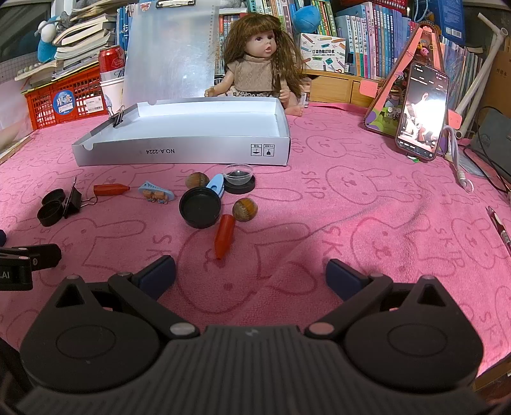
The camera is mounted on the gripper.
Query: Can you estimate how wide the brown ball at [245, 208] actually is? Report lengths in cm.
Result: 2.1 cm
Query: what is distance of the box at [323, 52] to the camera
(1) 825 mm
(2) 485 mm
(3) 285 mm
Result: 2
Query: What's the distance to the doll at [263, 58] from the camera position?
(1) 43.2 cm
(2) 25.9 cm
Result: 1
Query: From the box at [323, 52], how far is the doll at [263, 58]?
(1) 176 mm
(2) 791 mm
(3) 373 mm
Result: 1
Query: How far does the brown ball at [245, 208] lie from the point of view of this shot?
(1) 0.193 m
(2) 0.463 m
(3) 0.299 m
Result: 1
